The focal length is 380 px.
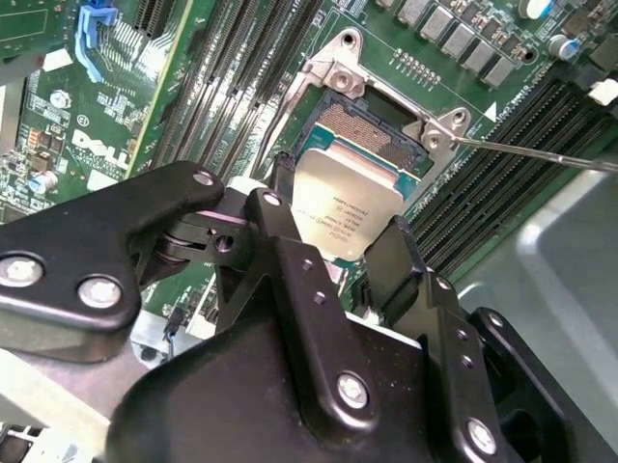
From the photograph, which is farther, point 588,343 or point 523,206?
point 523,206

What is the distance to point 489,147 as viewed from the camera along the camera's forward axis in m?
0.140

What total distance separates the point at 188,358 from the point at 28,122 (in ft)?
0.544

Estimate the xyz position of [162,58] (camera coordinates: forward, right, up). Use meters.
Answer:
(0.152, -0.058, 0.068)

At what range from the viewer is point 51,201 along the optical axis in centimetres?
19.3

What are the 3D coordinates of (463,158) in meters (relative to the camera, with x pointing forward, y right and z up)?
(0.170, 0.070, 0.031)

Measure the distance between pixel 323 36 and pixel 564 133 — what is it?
108 mm

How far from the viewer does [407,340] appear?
94mm

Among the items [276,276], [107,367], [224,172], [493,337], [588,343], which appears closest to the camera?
[107,367]

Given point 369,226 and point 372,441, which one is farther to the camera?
point 369,226

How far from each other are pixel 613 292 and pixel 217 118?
0.168 metres

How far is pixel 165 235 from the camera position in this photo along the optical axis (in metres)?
0.101

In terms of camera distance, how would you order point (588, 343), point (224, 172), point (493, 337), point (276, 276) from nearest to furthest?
1. point (276, 276)
2. point (493, 337)
3. point (588, 343)
4. point (224, 172)

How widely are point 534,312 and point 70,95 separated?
8.63 inches

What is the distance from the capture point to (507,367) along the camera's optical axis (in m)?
0.104

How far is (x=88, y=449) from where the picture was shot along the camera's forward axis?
56 millimetres

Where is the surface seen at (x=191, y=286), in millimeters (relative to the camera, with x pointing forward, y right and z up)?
(222, -68, -34)

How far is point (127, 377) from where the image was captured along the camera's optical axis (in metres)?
0.061

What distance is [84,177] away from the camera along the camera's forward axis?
0.605 ft

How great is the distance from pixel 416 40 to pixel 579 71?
0.189ft

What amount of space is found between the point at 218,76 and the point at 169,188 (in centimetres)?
7.7

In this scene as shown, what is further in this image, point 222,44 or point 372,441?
point 222,44

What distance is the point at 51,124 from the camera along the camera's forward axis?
17.0 cm
